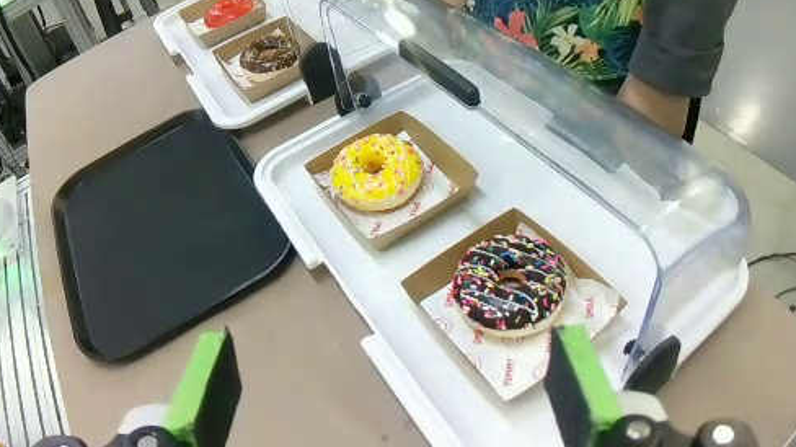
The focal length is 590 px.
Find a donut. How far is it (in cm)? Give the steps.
Pixel: (511, 278)
Endpoints: (455, 275), (563, 296)
Apparent span = √((563 − 455)² + (296 − 275)²) = 110 px
Real span ≈ 8.4 cm
Depth = focal length × real span / apparent span = 590 × 8.4 / 110 = 45.1 cm
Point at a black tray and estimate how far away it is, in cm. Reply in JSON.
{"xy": [163, 224], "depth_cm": 65.2}
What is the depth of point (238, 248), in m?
0.59
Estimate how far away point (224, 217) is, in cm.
63.1
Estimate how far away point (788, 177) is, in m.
1.36
